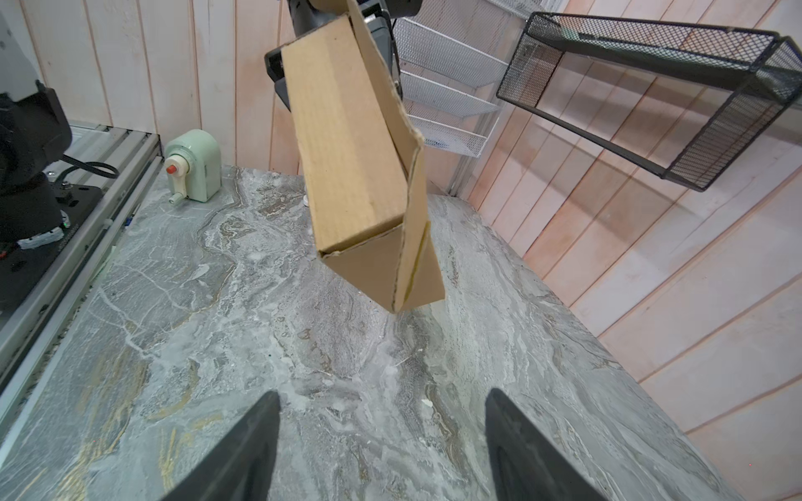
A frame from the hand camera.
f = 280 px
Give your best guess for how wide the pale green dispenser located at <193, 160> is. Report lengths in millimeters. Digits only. 82
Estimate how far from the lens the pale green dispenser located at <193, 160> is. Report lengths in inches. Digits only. 16.2
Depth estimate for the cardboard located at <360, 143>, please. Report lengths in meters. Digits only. 0.135
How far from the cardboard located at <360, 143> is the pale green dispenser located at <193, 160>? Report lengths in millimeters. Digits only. 392
